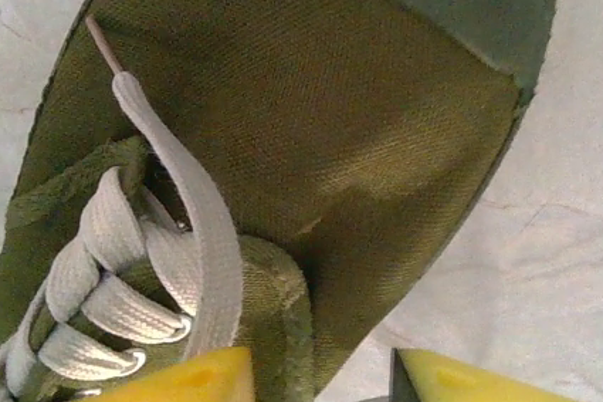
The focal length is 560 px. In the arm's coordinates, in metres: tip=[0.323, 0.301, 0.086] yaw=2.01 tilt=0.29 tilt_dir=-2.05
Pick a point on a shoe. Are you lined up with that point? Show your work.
Shoe: at (290, 90)
Where the gripper would land: (350, 284)
Error right in the picture: about -0.013 m
Error up in the picture: about 0.045 m
Picture right, in the arm's axes = (cos(yaw), sin(yaw)) = (cos(2.01), sin(2.01)) = (-0.425, 0.905)
Picture up, in the arm's axes = (-sin(yaw), cos(yaw)) = (-0.905, -0.425)
Move = error right * picture right + error up * picture up = -0.013 * (-0.425, 0.905) + 0.045 * (-0.905, -0.425) = (-0.035, -0.031) m
Target = tip + move = (0.323, 0.301) + (-0.035, -0.031) = (0.288, 0.270) m
Distance to move = sqrt((-0.035)^2 + (-0.031)^2) = 0.047 m
Lined up (within 0.02 m)? 0.047 >= 0.02, so no
